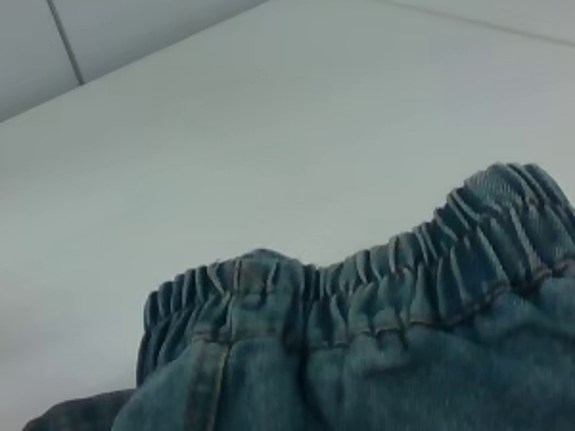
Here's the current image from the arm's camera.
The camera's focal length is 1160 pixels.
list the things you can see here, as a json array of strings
["blue denim garment with an elastic waistband", "white surface"]
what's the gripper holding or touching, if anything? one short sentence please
i can't see the gripper in this photo, so i can't tell if it's holding or touching anything.
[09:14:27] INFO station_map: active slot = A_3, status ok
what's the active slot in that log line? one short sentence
the active slot is A_3.
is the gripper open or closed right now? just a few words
can't tell, gripper not visible
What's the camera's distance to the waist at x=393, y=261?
0.374 meters
